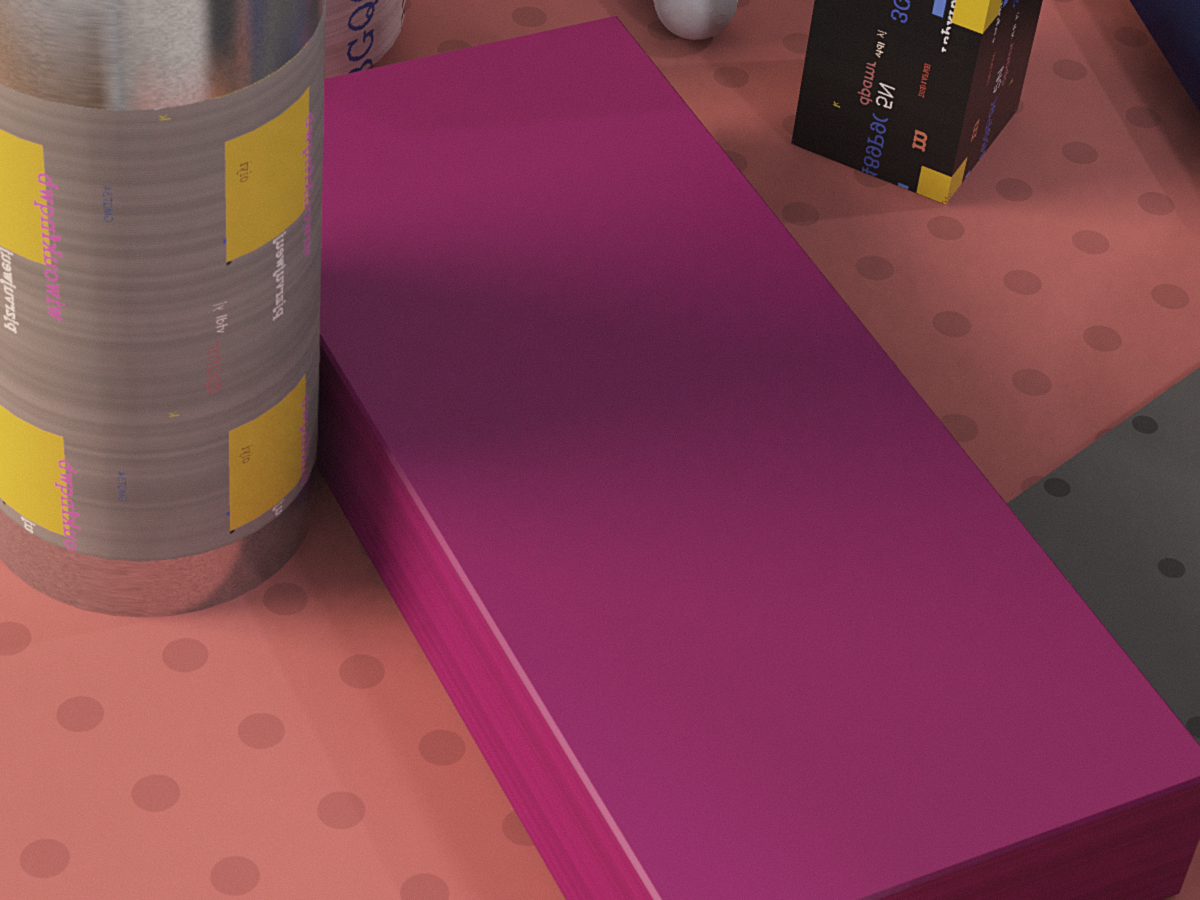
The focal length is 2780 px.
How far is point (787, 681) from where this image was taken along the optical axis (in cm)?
46.6

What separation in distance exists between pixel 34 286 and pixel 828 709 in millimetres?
148

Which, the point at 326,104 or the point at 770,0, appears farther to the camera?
the point at 770,0

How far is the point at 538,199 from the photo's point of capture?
1.813 ft

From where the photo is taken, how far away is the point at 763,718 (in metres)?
0.459

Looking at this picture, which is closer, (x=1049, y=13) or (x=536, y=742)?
(x=536, y=742)

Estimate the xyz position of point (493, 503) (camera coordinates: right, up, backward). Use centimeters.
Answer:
(-1.9, -0.9, -49.0)

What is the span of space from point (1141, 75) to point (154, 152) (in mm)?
301

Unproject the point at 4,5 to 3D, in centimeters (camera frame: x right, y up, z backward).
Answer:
(-9.0, 6.7, -42.0)

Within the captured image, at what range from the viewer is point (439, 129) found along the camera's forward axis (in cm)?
56.6

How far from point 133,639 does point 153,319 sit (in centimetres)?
7.3

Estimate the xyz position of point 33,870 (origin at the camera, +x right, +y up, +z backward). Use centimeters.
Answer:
(-9.5, -7.0, -46.7)

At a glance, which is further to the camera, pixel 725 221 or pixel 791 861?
pixel 725 221

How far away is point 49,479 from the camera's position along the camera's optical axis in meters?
0.489

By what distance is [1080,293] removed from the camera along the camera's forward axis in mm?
599

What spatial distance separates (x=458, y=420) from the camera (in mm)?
505

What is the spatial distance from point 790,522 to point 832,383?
0.039 meters

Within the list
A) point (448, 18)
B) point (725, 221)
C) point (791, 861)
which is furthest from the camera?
point (448, 18)

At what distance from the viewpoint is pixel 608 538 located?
1.595ft

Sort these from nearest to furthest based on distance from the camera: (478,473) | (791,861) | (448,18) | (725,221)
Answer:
(791,861) < (478,473) < (725,221) < (448,18)

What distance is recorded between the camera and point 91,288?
455mm

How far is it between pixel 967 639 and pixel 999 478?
0.085 metres

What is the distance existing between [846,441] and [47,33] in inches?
6.60
